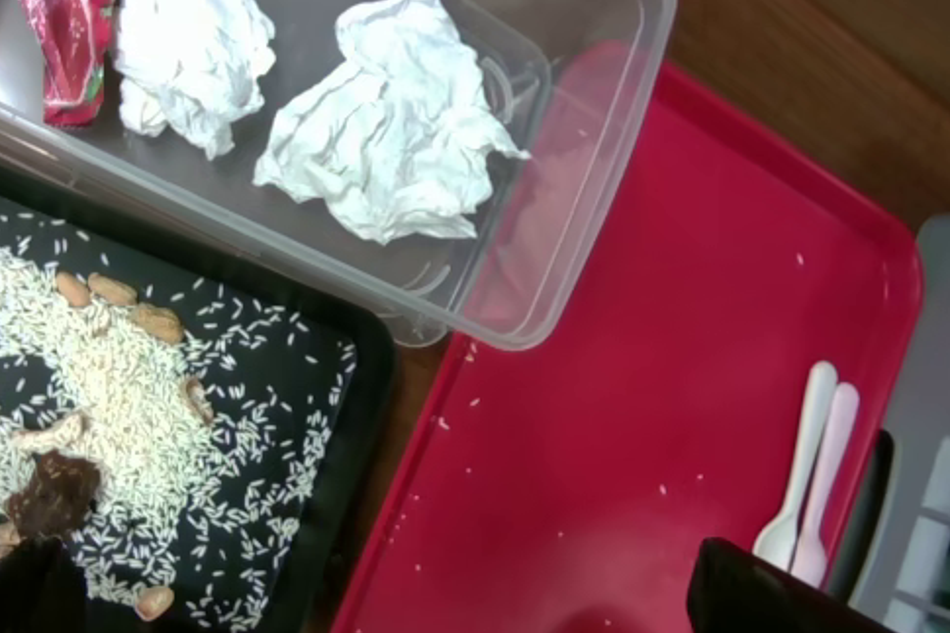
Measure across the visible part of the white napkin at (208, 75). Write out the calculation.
Real span ≈ 6.4 cm
Edge pixels: (124, 75), (261, 75)
Span in the image = 261 - 124 = 137 px
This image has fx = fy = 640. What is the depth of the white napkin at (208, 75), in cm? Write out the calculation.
Distance from the camera = focal length × real span / span in the image = 640 × 6.4 / 137 = 29.9 cm
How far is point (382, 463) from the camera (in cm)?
34.5
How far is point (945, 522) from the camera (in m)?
0.371
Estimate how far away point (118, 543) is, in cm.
30.9
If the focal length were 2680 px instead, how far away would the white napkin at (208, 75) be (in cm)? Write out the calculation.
Distance from the camera = focal length × real span / span in the image = 2680 × 6.4 / 137 = 125.2 cm
